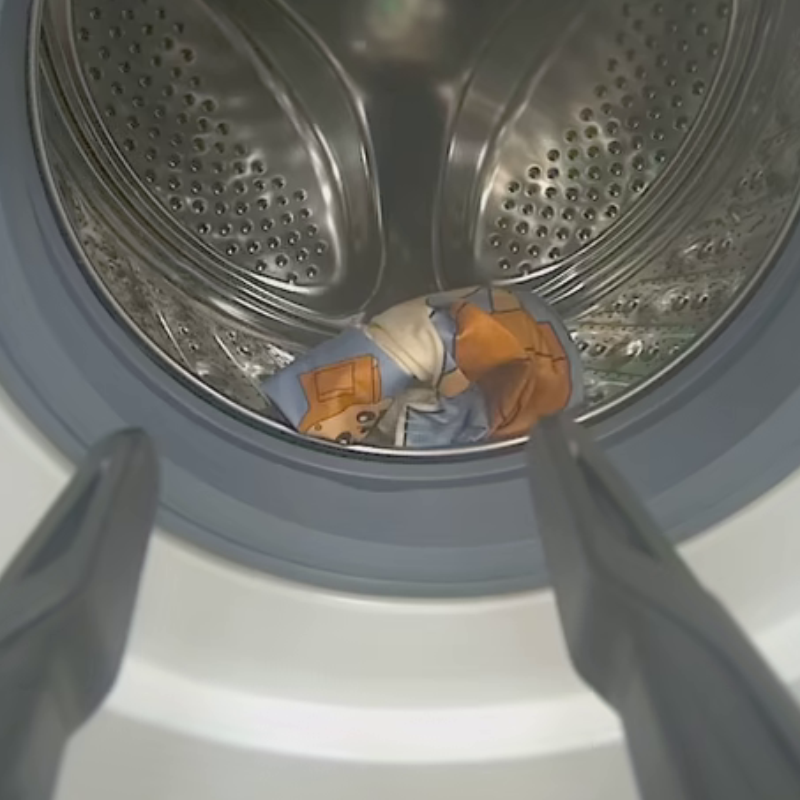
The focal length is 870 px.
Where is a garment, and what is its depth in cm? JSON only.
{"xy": [433, 378], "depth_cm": 39.2}
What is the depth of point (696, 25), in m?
0.574
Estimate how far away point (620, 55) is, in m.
0.583
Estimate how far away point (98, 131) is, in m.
0.606
